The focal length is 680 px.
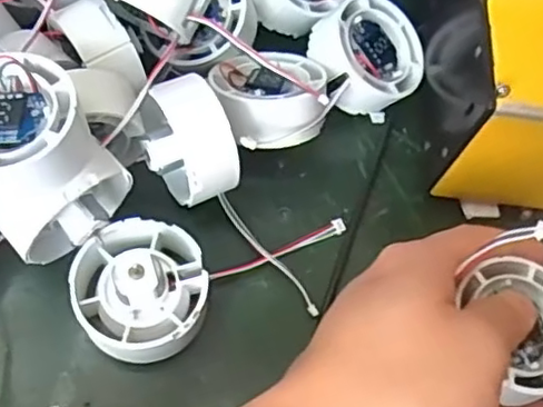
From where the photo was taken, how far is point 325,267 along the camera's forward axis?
309mm

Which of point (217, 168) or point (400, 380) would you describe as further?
point (217, 168)

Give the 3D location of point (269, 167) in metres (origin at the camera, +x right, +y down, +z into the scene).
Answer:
(-0.001, -0.018, 0.331)

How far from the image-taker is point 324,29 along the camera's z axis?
0.330 m

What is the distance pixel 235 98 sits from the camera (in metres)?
0.296

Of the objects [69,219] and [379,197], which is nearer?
[69,219]

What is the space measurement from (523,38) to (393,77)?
0.073m

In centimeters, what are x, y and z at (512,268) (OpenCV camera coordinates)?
(9.5, 2.6, 28.0)

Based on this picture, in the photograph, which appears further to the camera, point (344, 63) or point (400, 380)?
point (344, 63)

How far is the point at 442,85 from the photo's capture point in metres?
0.336

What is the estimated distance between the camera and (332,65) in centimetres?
31.9

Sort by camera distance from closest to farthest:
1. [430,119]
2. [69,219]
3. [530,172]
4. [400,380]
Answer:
1. [400,380]
2. [69,219]
3. [530,172]
4. [430,119]

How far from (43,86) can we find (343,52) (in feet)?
0.456

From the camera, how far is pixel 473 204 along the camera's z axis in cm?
33.2

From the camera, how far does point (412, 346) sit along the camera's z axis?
209mm

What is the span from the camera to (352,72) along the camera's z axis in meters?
0.318

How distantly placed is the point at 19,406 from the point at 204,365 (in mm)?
74

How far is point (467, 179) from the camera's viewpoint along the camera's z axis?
1.031ft

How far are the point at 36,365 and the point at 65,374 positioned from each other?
1.3 cm

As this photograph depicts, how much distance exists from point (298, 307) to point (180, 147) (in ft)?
0.281

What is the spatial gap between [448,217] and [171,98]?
5.65 inches

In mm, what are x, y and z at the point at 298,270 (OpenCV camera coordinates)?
(12, 30, 306)

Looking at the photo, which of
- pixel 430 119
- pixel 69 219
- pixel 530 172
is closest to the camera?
pixel 69 219
